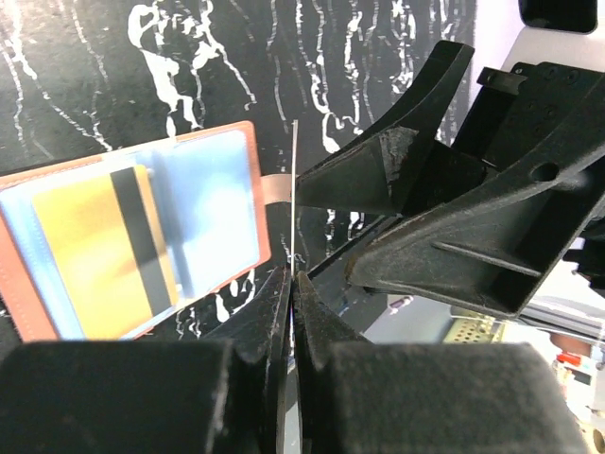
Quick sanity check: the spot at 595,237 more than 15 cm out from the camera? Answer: yes
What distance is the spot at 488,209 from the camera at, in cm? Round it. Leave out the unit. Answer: 14
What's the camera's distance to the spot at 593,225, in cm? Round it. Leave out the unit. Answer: 21
